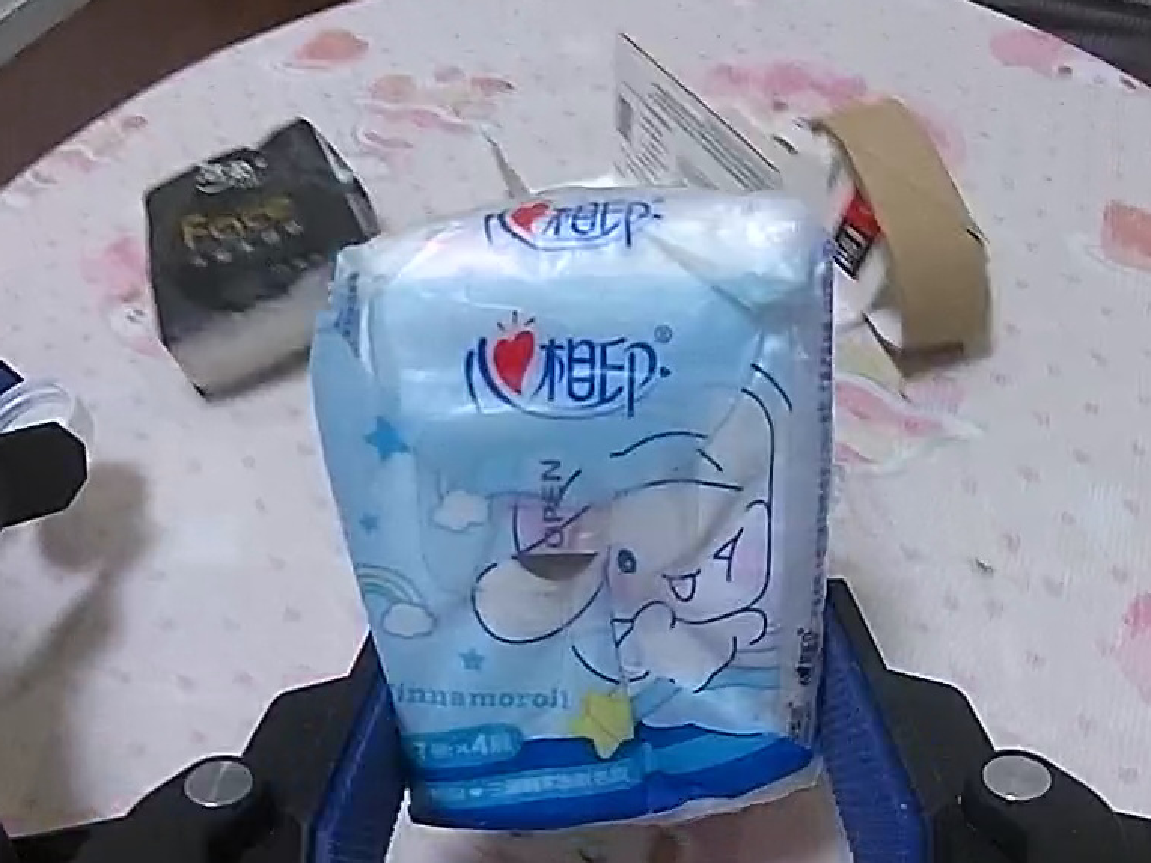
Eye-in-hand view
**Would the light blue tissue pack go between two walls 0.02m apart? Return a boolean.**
false

